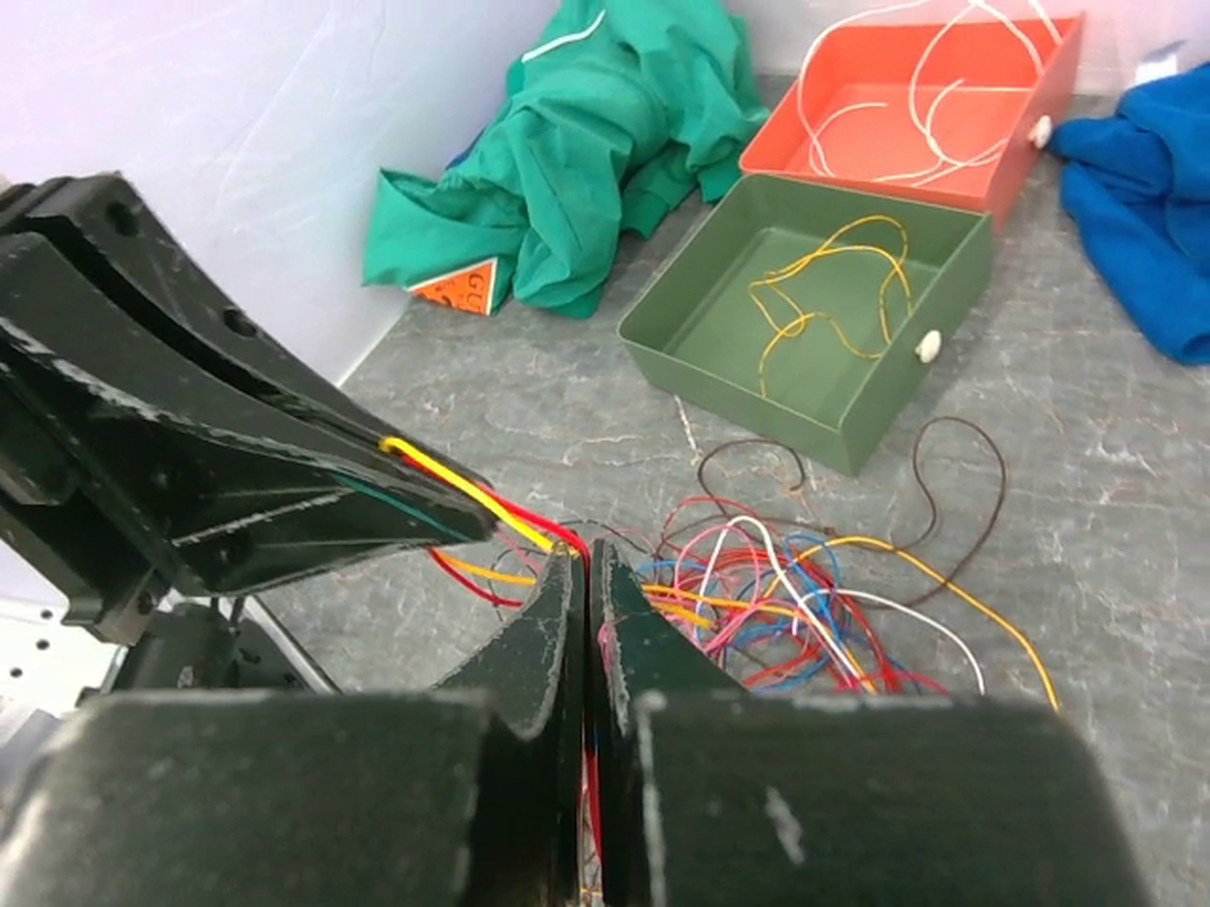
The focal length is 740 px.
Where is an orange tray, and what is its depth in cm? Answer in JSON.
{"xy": [855, 99], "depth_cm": 66.4}
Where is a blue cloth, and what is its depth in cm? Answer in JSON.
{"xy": [1137, 178], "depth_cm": 48.2}
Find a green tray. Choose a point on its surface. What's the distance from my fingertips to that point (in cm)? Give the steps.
Where the fingertips would meet: pixel (591, 558), depth ≈ 14.9 cm
Green tray: pixel (694, 335), depth ≈ 60.0 cm
Ahead = object depth − fingertip depth = 60.0 − 14.9 = 45.1 cm
Right of the fingertips ≈ 7.8 cm
Down from the fingertips ≈ -11.8 cm
Distance = √(ahead² + right² + down²) = √(45.1² + 7.8² + (-11.8)²) = 47.3 cm
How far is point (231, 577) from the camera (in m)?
0.202
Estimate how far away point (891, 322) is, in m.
0.530
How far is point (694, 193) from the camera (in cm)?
69.4
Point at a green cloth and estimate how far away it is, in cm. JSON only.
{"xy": [632, 114], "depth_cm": 60.9}
